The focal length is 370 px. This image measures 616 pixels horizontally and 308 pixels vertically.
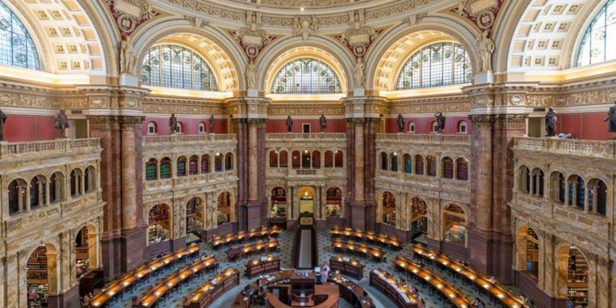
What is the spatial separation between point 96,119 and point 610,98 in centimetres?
3271

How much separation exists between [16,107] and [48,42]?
5.56 meters

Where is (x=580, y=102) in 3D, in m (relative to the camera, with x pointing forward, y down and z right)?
(23.94, -3.31, 17.49)

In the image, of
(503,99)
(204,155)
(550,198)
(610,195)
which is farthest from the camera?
(204,155)

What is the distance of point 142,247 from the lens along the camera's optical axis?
28750 millimetres

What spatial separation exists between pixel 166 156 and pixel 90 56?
9745 mm

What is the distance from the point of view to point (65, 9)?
2395cm

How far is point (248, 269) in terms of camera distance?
89.9 feet

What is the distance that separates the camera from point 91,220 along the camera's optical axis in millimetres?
24984

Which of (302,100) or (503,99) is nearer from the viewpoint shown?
(503,99)

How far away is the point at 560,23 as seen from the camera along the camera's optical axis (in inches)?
966

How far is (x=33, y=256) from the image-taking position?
1029 inches

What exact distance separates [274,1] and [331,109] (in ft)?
39.6

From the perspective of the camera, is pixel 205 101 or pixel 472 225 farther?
pixel 205 101

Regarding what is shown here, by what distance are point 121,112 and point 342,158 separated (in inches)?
832

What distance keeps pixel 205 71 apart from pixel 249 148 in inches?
352

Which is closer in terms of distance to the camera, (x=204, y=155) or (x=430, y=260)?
(x=430, y=260)

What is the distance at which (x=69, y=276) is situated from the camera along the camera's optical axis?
22.5m

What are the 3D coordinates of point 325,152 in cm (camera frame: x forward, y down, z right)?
(3934, -19, 187)

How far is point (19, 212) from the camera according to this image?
19109 mm

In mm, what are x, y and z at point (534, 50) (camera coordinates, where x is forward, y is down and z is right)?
(25250, -7009, 15358)

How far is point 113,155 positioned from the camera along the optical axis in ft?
87.4

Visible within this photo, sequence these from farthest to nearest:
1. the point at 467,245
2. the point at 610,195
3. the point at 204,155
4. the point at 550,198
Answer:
1. the point at 204,155
2. the point at 467,245
3. the point at 550,198
4. the point at 610,195
